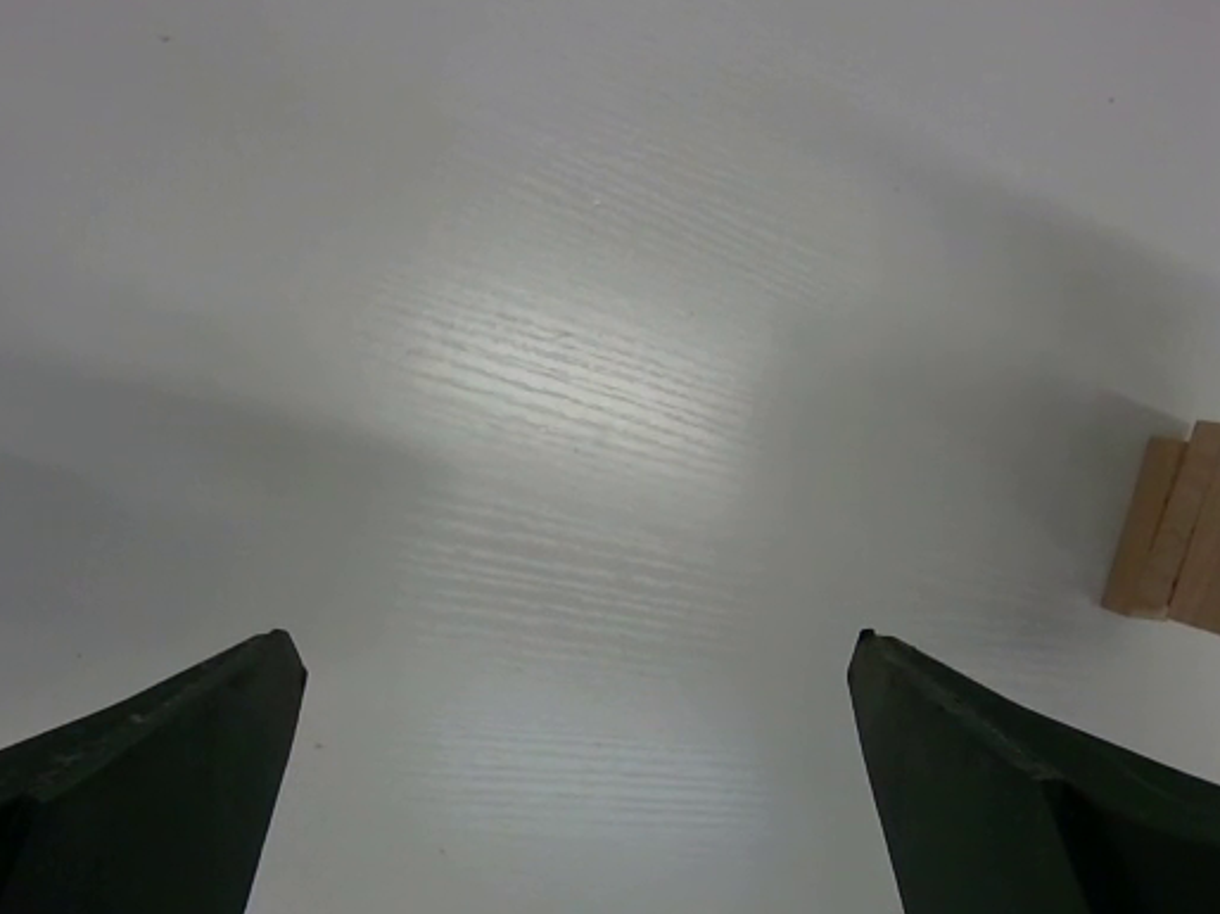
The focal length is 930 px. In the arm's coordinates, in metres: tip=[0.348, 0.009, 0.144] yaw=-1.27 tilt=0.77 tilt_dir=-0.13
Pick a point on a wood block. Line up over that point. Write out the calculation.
Wood block: at (1164, 454)
Spot straight below the gripper: (416, 525)
Error right in the image ≈ 0.299 m
Error up in the image ≈ 0.008 m
Image right, in the arm's axes = (cos(yaw), sin(yaw)) = (cos(-1.27), sin(-1.27)) = (0.296, -0.955)
Image up, in the arm's axes = (-sin(yaw), cos(yaw)) = (0.955, 0.296)
Move = error right × image right + error up × image up = 0.299 × (0.296, -0.955) + 0.008 × (0.955, 0.296) = (0.096, -0.283) m
Goal = tip + move = (0.348, 0.009) + (0.096, -0.283) = (0.444, -0.274) m
Length of the move = √(0.096² + (-0.283)²) = 0.299 m
Lined up already (within 0.02 m)? 0.299 ≥ 0.02, so no
